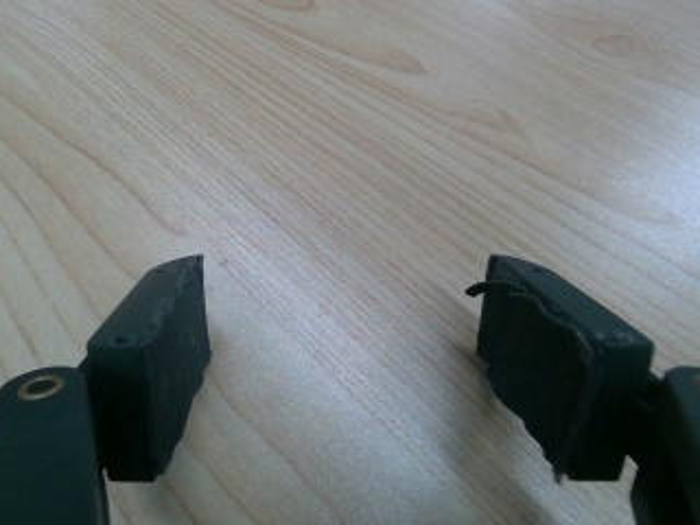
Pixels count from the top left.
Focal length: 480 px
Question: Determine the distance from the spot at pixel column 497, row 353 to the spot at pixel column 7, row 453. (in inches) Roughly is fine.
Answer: Roughly 3 inches in a straight line.

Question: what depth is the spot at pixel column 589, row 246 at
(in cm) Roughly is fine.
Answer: Roughly 13 centimeters.

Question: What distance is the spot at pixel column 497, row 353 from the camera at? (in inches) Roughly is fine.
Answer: Depth: 4 inches.

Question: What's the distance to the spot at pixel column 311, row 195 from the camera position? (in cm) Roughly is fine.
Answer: Around 13 centimeters.

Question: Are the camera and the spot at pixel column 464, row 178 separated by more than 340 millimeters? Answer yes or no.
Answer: No.

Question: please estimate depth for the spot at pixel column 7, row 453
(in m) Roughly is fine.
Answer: 0.04 meters from the camera.

